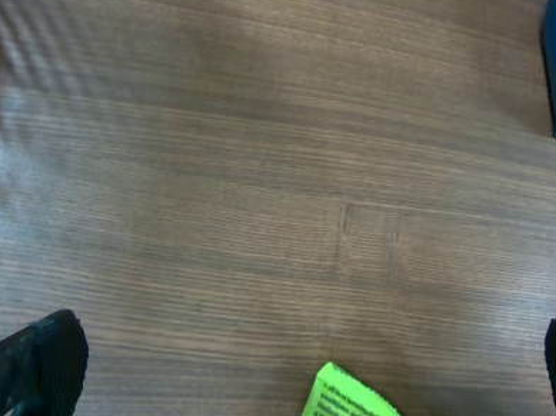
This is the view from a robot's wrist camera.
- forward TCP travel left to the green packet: 11 cm
